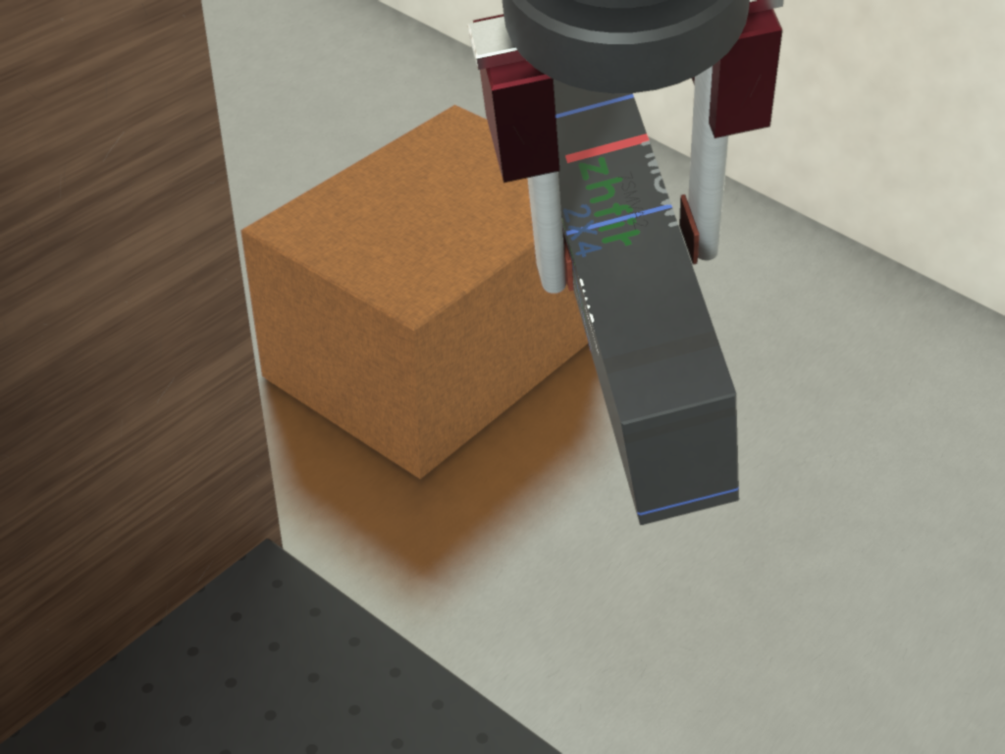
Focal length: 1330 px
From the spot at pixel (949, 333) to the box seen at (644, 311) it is 219cm.
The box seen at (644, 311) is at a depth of 48cm.
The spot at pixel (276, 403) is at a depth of 234cm.
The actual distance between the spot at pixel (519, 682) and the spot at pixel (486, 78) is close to 159cm.
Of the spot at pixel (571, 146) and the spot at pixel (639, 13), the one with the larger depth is the spot at pixel (571, 146).
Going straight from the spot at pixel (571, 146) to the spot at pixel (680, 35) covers 15cm.
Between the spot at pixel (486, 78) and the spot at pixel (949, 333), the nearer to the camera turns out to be the spot at pixel (486, 78).
